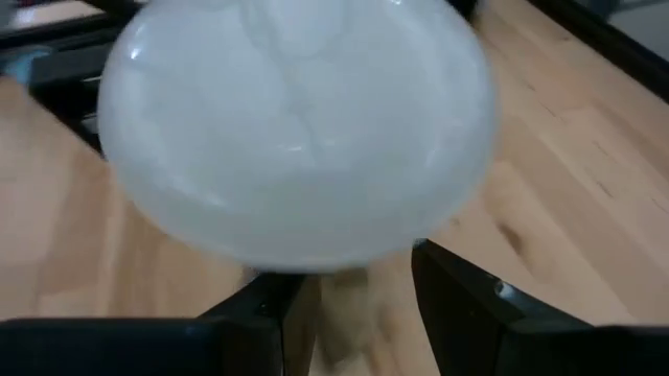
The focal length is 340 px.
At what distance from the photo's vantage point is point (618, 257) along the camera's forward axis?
0.801 feet

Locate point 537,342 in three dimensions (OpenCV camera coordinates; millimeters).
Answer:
(30, 23, 50)

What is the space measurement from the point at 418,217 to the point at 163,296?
242mm

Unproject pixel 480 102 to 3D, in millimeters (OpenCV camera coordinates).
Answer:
(32, -20, 76)

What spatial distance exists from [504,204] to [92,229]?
348 mm

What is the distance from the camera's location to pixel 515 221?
26.7cm

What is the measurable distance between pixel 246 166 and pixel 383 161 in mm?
28

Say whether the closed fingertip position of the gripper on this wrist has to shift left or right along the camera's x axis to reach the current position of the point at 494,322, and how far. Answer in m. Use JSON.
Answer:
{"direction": "right", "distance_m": 0.018}

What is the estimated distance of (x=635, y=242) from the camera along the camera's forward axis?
250 mm

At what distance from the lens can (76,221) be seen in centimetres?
29.4

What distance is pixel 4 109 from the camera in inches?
15.48

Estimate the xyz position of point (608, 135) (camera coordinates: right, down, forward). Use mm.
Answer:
(253, -51, 313)

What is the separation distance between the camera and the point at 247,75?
0.07 m

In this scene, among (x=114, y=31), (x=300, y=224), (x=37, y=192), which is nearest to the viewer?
(x=300, y=224)

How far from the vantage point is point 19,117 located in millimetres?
382

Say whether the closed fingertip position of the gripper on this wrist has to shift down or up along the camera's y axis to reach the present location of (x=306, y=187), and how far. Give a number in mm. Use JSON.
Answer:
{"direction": "up", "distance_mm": 19}

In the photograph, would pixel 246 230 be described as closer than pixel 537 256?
Yes

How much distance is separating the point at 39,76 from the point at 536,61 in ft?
1.43

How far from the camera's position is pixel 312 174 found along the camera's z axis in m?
0.07

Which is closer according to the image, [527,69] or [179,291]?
[179,291]

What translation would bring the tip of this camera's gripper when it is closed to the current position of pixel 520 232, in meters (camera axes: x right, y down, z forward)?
(0.131, 0.014, 0.152)

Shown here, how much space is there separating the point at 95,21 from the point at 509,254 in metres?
0.57

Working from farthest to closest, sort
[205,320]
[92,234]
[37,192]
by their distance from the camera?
[37,192] → [92,234] → [205,320]

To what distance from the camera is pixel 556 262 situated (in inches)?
9.66

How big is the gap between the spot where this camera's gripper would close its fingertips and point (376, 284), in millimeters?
146

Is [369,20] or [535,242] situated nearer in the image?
[369,20]

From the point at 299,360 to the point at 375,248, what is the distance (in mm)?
31
